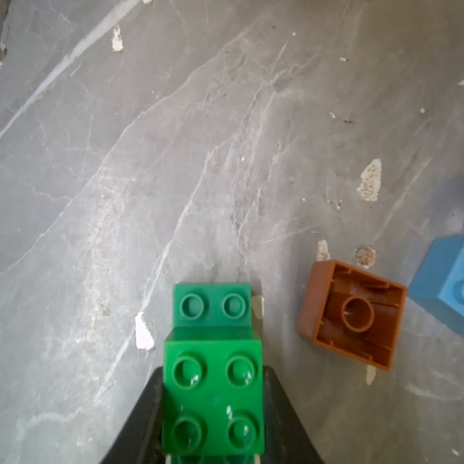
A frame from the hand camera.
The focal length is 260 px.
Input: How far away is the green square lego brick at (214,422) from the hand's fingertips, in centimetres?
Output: 1.9 cm.
